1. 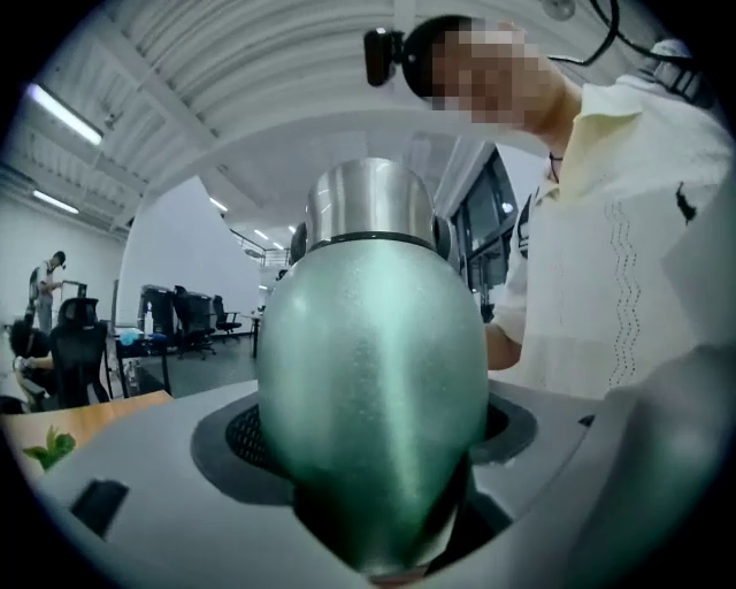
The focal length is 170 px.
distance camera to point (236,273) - 3.96 m
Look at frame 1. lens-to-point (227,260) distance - 3.53 m
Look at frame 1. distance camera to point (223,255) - 3.40 m
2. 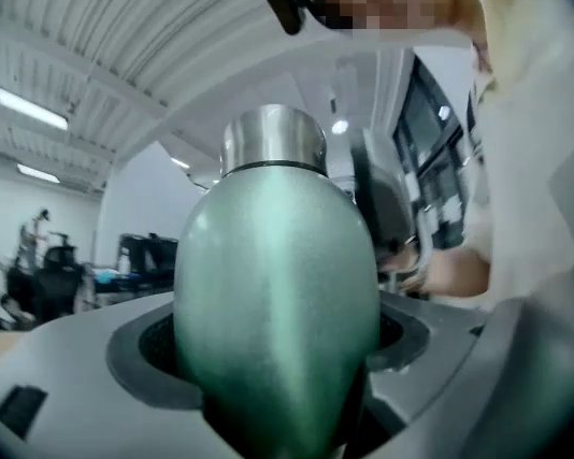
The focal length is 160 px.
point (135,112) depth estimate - 1.27 m
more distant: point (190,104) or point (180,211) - point (180,211)
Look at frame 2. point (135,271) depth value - 2.14 m
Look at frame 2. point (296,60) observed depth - 0.96 m
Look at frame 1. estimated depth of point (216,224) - 3.04 m
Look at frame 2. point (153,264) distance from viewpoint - 2.34 m
